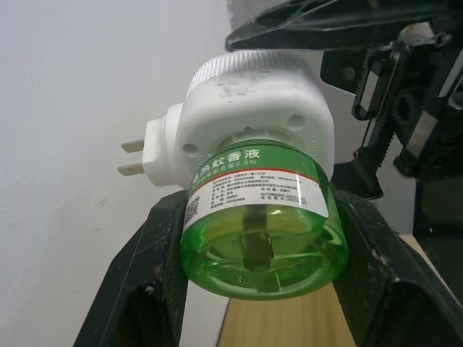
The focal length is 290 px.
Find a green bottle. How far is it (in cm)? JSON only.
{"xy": [262, 238], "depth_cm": 6.1}
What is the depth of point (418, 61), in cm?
10.9
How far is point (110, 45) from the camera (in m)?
0.231
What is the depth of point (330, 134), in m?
0.088
